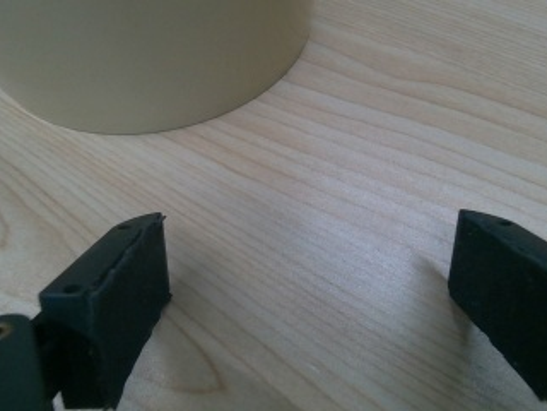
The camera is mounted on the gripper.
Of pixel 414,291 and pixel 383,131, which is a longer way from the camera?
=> Pixel 383,131
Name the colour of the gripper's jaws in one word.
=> Black
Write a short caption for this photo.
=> Open gripper above a wooden surface
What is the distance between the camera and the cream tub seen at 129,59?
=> 10.1 centimetres
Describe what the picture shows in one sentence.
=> Two dark gripper jaws are held open over a pale wood-grain surface, with the rounded base of a beige object at the top left.
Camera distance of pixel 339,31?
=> 15.2 centimetres
